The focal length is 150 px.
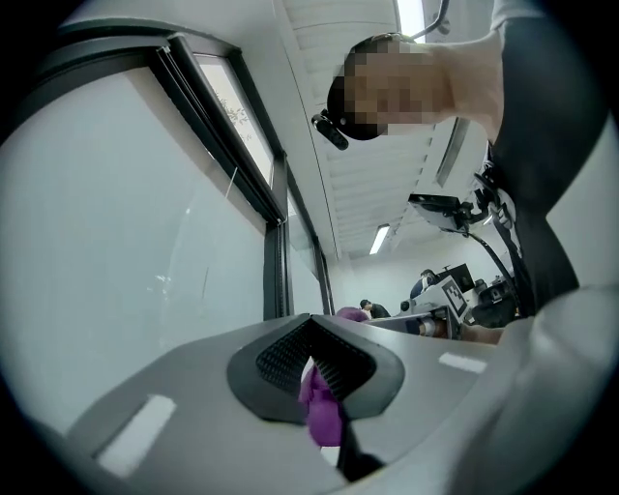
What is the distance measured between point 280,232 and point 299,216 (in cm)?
137.7

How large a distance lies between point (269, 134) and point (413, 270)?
461.3 cm

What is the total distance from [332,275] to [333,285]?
291mm

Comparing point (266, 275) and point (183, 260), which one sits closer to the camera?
point (183, 260)

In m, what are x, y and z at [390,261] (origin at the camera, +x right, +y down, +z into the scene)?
(2.339, 0.435, 3.950)

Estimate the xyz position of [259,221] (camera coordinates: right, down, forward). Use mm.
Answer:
(-255, -125, 707)

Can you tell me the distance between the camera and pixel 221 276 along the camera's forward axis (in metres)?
0.39

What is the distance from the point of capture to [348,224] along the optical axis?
290.1 cm

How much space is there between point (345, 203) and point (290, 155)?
49.91 inches

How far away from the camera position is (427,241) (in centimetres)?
413.7

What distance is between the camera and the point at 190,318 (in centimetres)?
24.7

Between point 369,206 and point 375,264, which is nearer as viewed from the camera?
point 369,206

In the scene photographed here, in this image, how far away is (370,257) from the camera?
4.06 meters

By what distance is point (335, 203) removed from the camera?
231.4 cm

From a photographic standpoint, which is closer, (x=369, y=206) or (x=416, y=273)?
(x=369, y=206)

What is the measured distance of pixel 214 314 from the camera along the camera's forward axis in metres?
0.32

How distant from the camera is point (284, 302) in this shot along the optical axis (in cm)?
58.9

